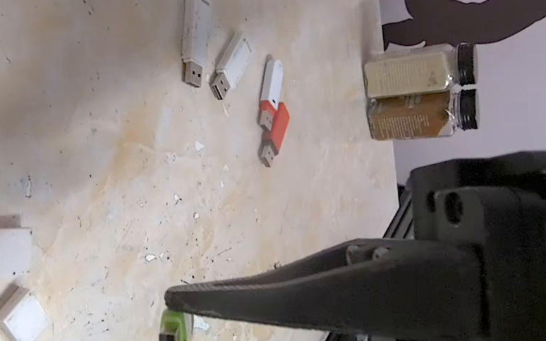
Distance from camera: which is greater, pixel (x=230, y=287) or pixel (x=104, y=127)? Answer: pixel (x=104, y=127)
What's the spatial distance between pixel (x=94, y=76) and pixel (x=298, y=48)? Answer: roughly 25.9 cm
Need the camera-distance difference: pixel (x=391, y=106) minus pixel (x=94, y=76). Answer: roughly 41.1 cm
For this image, determine the depth of pixel (x=250, y=118). Answer: roughly 36.6 cm
Estimate how far from the lens pixel (x=127, y=129) is. Answer: roughly 24.0 cm
camera to pixel (x=298, y=48) distance pls Answer: roughly 44.9 cm
